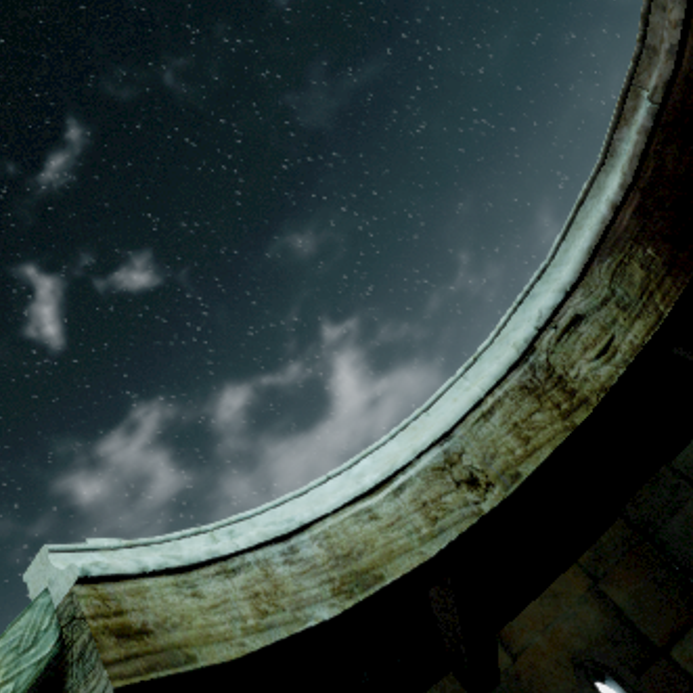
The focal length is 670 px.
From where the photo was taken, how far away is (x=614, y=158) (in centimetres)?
306

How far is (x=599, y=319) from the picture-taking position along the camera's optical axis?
10.0 ft

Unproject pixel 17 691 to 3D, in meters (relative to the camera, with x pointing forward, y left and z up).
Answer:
(1.98, 1.01, -1.06)

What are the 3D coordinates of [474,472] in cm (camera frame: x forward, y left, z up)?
(309, -57, -57)

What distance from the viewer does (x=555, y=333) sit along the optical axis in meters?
3.16

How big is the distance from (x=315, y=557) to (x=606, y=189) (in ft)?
6.81

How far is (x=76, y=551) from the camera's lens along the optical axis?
250cm

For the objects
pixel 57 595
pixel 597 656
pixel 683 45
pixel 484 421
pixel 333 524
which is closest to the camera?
pixel 57 595

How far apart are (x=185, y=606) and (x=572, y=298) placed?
2133 mm

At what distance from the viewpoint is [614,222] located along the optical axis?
302 cm

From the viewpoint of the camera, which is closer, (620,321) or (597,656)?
(620,321)

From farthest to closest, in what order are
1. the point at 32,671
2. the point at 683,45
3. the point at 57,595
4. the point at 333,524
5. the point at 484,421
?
the point at 484,421, the point at 333,524, the point at 683,45, the point at 57,595, the point at 32,671

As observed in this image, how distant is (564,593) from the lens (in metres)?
5.29

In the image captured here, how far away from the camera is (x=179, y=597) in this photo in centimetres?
248

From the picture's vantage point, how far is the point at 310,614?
2.62 metres

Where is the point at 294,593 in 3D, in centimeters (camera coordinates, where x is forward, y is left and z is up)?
(268, 22, -100)

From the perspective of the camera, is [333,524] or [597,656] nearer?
[333,524]

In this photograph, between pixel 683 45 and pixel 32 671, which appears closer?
pixel 32 671

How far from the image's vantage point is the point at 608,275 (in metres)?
3.05

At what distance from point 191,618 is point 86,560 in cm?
46

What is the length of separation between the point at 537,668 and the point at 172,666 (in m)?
3.71

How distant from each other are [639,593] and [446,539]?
2.96m

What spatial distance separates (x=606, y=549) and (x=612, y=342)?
116 inches
